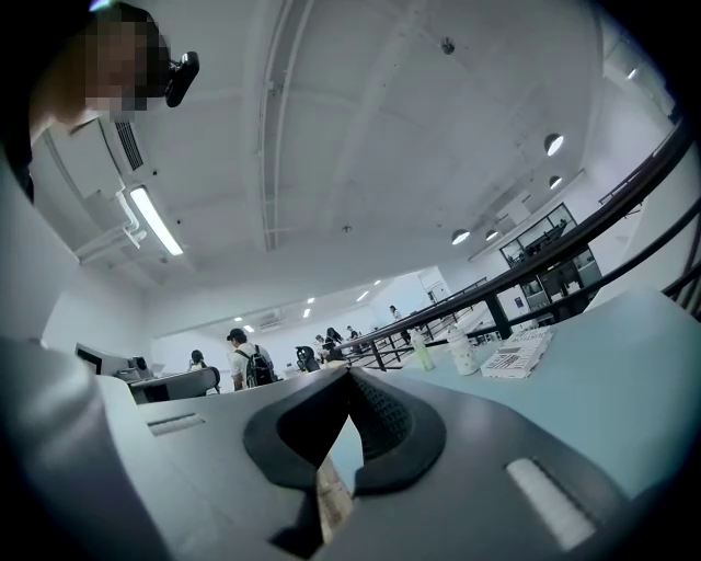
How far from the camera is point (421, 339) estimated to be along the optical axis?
784 mm

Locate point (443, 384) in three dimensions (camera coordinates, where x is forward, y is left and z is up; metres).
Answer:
(0.532, -0.357, -0.382)

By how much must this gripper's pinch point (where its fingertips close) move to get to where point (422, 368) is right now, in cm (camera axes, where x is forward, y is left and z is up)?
(69.9, -40.0, -40.5)

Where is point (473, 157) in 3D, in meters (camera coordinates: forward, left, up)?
(2.768, -2.892, 2.978)

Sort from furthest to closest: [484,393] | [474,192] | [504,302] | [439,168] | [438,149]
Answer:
[504,302]
[474,192]
[439,168]
[438,149]
[484,393]

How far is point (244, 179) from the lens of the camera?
1853mm

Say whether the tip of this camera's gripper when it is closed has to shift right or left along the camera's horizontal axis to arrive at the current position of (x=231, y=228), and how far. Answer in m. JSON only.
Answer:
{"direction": "left", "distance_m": 2.120}

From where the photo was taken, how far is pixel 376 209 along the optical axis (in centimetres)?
373.5

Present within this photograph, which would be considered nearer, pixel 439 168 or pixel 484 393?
pixel 484 393

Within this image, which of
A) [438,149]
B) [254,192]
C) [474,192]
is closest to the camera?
[254,192]

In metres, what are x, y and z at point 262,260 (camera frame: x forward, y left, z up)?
(3.292, 1.872, 0.520)

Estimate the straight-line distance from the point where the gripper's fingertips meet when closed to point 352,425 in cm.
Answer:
64.5

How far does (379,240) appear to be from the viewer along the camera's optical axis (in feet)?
14.65

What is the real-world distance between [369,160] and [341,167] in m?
0.53

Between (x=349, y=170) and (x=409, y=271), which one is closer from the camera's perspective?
(x=349, y=170)

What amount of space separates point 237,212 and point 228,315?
1.90 m

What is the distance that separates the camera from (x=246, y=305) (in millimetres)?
2955

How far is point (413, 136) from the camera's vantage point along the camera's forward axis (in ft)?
7.21

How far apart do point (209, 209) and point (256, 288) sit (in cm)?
170.1

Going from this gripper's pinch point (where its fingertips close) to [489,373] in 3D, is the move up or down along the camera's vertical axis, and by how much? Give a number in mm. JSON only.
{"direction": "down", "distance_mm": 233}

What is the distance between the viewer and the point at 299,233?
3586 mm

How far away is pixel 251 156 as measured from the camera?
5.238 feet

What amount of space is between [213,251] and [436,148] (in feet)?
15.94

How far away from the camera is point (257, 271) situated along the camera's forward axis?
3.21m

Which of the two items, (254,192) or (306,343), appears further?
(306,343)

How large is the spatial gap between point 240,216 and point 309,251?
5.405 feet

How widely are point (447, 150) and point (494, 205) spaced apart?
149.88 inches
